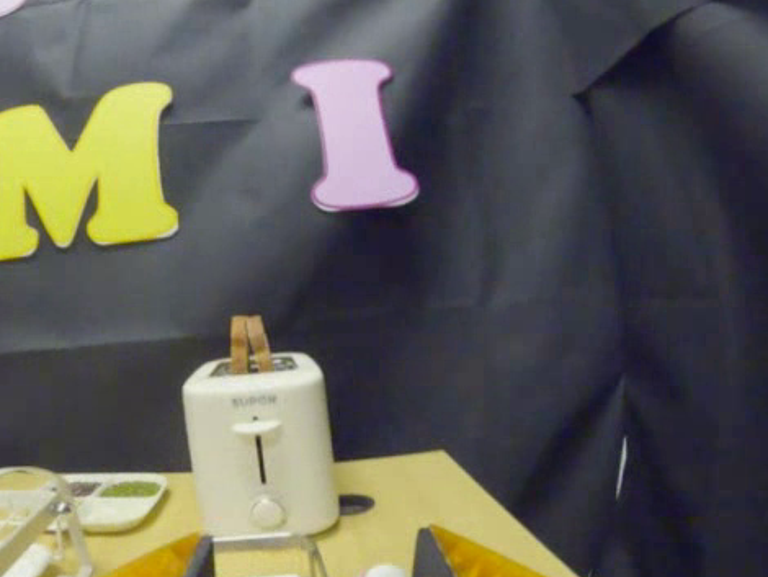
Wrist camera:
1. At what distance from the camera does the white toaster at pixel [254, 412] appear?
Roughly 395 millimetres from the viewpoint.
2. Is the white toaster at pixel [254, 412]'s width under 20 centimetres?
Yes.
